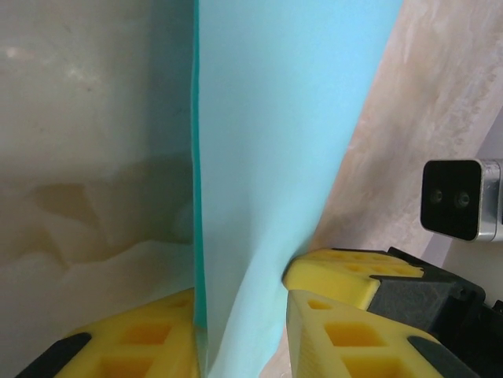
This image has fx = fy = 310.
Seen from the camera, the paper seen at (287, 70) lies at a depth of 89 mm.
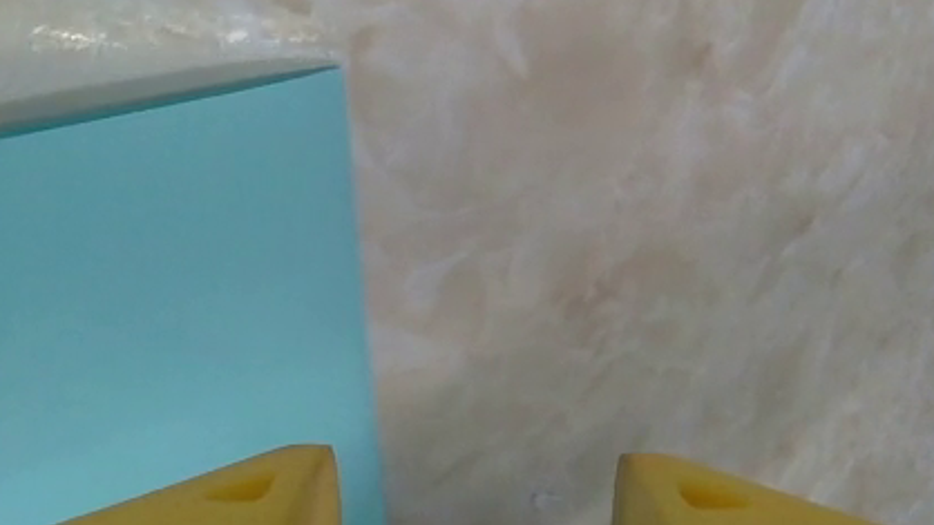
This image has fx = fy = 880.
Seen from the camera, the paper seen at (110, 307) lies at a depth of 172 mm.
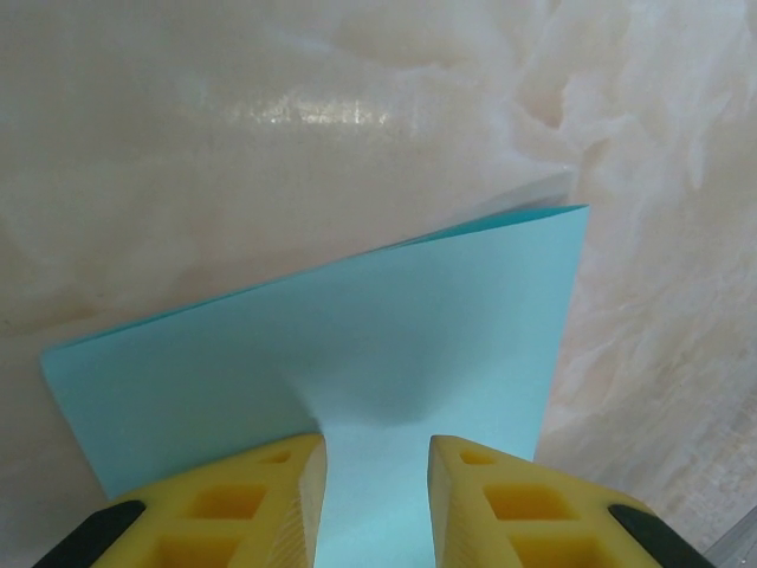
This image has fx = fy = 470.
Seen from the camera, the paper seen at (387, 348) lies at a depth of 91 mm.
